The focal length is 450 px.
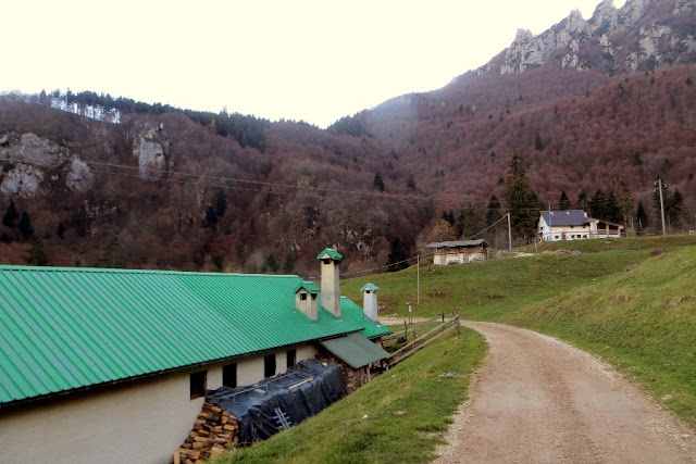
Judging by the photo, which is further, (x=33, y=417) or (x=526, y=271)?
(x=526, y=271)

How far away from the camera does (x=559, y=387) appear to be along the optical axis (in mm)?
13844

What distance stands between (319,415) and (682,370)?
11.5 meters

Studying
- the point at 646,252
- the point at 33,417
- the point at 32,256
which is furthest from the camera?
the point at 32,256

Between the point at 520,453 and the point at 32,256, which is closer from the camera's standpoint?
the point at 520,453

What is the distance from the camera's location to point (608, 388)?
13344 mm

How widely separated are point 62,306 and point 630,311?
23303 mm

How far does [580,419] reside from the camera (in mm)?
10641

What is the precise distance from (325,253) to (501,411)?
1788cm

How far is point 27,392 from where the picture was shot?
1049 centimetres

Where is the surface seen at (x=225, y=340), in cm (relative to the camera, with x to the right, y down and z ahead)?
(-475, 422, 1762)

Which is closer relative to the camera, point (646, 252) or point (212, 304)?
point (212, 304)

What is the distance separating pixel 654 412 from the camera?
10.8m

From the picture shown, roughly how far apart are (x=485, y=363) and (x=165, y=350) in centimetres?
1188

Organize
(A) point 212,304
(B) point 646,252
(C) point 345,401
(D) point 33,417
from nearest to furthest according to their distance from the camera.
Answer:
(D) point 33,417
(C) point 345,401
(A) point 212,304
(B) point 646,252

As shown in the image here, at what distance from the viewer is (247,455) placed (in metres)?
10.4

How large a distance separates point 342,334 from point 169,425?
12.8 metres

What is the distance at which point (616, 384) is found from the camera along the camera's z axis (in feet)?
45.1

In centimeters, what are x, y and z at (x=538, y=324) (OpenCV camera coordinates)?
(1247, 604, 2964)

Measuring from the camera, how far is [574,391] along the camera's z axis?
43.4ft

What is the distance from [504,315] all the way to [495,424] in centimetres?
3063

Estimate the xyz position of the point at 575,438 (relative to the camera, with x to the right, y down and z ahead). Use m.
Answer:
(4.74, 4.30, 9.44)

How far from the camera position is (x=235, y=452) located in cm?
1078
